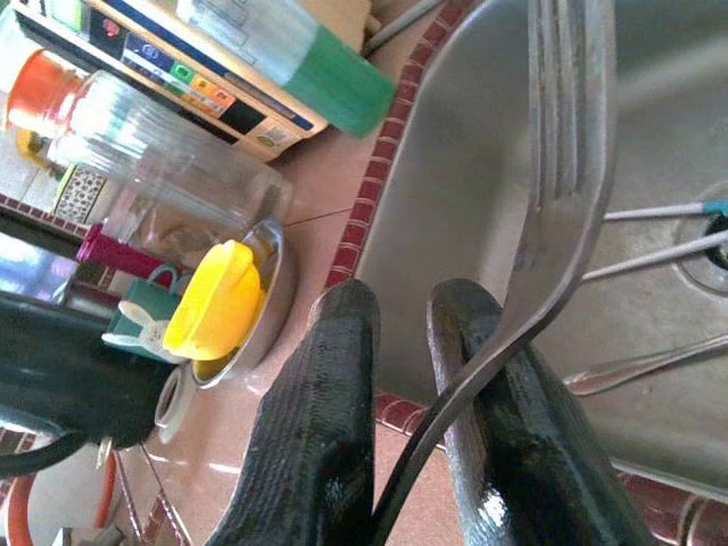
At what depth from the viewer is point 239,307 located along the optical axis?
1.253 feet

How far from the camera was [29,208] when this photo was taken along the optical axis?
83.8 cm

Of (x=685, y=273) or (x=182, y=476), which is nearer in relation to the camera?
(x=685, y=273)

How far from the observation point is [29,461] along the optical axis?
47.2 centimetres

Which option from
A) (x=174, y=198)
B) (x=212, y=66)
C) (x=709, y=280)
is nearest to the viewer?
(x=709, y=280)

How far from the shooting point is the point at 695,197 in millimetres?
305

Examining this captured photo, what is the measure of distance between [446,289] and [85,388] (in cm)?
55.8

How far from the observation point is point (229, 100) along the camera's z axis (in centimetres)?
42.8

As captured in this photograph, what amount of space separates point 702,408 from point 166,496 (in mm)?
449

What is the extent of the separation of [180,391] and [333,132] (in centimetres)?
31.8

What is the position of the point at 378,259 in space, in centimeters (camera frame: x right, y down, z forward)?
(1.1, -0.5, 34.7)

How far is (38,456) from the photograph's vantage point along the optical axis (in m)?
0.479

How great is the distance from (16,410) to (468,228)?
515 mm

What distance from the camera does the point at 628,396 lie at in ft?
0.971

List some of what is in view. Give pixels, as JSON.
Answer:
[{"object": "fork", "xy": [563, 171]}]

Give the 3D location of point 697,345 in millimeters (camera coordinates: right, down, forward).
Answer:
(204, 48, 277)

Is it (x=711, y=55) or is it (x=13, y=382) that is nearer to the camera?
(x=711, y=55)

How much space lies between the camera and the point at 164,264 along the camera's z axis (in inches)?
20.08
